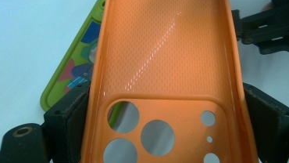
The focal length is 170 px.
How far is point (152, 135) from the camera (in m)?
0.165
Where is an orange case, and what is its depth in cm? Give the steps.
Location: (168, 63)
Endpoints: (92, 79), (241, 79)
Size in the image = 241 - 92 = 149 px
True size: about 7.1 cm
Depth = focal length * true size / size in the image = 170 * 7.1 / 149 = 8.1 cm
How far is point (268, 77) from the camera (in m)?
0.192
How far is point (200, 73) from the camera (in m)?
0.087
